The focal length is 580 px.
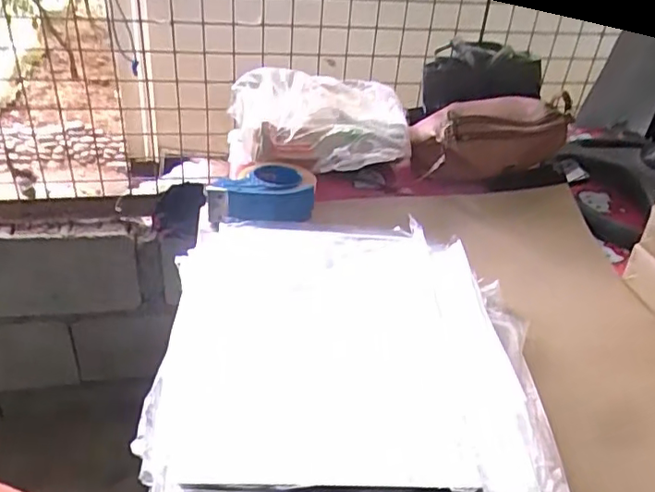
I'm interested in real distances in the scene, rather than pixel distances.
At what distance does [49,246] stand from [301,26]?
668mm

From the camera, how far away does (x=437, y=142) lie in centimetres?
97.7

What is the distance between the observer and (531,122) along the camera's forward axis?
3.253 feet

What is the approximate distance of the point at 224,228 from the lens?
0.786 m

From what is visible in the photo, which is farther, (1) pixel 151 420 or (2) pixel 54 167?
(2) pixel 54 167

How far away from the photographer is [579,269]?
84.3 cm

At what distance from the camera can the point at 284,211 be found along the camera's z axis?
914mm

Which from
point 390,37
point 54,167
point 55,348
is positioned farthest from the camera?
point 54,167

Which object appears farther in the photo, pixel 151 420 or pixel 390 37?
pixel 390 37

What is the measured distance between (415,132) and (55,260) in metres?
0.763

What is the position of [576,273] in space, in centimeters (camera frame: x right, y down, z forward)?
(36.2, 4.0, 84.1)

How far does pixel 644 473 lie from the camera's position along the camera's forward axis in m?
0.592

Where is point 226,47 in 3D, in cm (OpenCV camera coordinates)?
(-17.8, -35.1, 102.5)

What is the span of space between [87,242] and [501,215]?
81.6 centimetres

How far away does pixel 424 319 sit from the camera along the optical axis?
68.2 centimetres

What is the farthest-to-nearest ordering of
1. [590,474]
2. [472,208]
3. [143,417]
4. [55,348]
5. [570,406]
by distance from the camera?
[55,348], [472,208], [570,406], [590,474], [143,417]

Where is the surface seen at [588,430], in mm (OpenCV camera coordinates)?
(284, 201, 631)

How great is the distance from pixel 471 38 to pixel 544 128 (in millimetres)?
258

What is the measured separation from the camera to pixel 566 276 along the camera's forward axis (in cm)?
84.0

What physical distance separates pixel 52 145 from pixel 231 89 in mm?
1696

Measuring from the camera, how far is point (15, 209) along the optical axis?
116.6cm

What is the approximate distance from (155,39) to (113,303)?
56.7 centimetres

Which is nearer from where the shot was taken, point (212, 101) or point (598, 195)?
point (598, 195)
